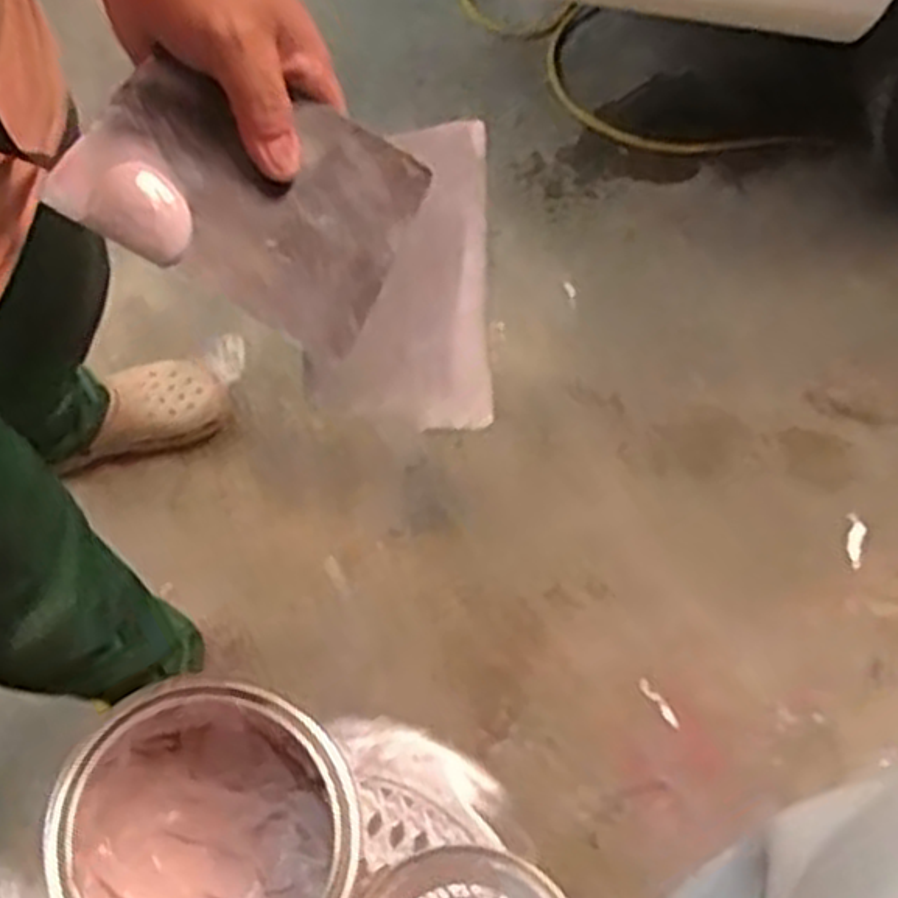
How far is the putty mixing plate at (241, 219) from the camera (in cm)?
47.4
